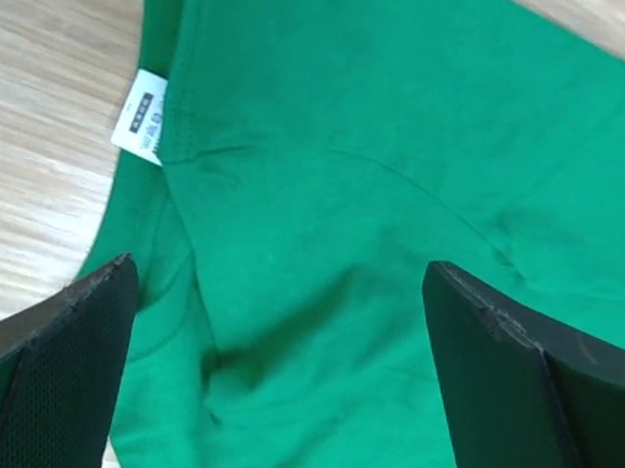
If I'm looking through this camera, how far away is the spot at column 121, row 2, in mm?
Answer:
It's about 203 mm away.
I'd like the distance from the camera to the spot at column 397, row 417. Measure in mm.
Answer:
Roughly 327 mm.
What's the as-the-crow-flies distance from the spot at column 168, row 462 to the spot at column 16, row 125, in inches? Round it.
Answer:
About 6 in, straight-line.
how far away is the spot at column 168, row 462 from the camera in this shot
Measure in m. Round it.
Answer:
Around 0.26 m.
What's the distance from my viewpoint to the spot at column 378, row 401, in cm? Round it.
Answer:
It's 32 cm away.
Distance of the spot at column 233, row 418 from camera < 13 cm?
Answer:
nope
